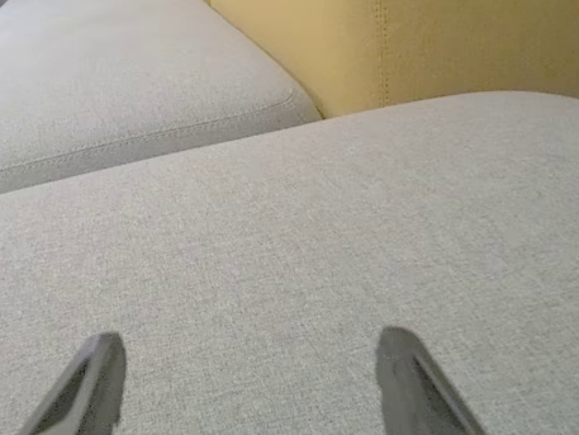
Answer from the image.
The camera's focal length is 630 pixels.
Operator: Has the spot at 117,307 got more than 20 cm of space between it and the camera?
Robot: Yes
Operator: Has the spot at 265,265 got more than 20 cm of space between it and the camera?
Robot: Yes
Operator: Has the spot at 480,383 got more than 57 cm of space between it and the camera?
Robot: No
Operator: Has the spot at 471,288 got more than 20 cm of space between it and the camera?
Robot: Yes
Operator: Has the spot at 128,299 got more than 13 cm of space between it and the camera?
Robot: Yes
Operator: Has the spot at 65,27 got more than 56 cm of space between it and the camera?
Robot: Yes
